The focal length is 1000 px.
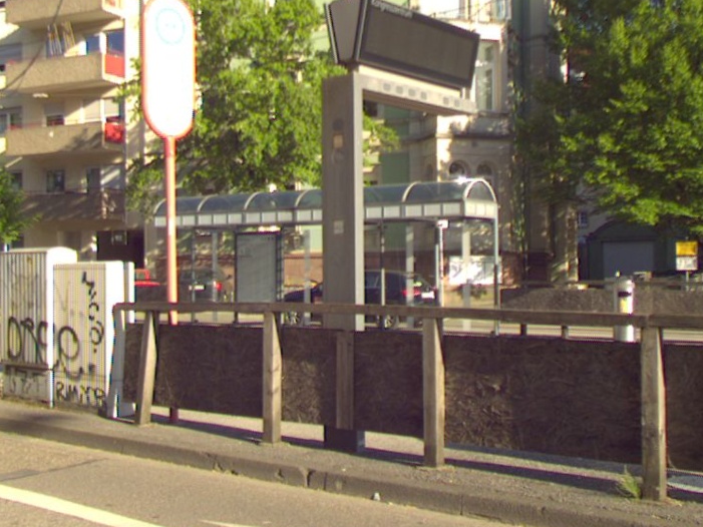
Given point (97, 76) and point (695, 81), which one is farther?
point (97, 76)

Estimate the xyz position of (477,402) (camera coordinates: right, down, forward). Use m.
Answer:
(0.78, 0.85, 6.38)

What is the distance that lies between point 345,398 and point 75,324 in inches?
120

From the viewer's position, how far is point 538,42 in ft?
134

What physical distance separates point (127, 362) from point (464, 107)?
356 centimetres

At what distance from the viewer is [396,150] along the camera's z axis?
119ft

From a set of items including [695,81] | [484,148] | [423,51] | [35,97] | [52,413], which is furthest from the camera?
[35,97]

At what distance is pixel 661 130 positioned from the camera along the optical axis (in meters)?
29.5

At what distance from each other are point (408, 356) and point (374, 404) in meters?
0.43

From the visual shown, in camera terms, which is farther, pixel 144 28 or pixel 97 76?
pixel 97 76

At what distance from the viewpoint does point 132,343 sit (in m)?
8.55

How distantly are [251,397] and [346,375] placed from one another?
89 cm

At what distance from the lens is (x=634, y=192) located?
3024 centimetres

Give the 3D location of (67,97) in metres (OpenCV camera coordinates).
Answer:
(-12.21, -6.90, 42.02)

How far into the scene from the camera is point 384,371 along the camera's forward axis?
6805mm

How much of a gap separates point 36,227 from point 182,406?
121 ft

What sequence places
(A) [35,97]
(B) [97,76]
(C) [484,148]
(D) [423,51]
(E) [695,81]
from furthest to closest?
(A) [35,97] → (B) [97,76] → (C) [484,148] → (E) [695,81] → (D) [423,51]

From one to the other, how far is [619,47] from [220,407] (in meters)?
25.7

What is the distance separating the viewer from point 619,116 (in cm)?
2984

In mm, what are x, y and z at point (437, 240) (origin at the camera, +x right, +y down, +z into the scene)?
(1708, -440, 20407)

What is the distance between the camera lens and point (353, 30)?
7202mm

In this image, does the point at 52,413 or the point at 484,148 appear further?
the point at 484,148

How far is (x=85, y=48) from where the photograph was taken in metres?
42.3
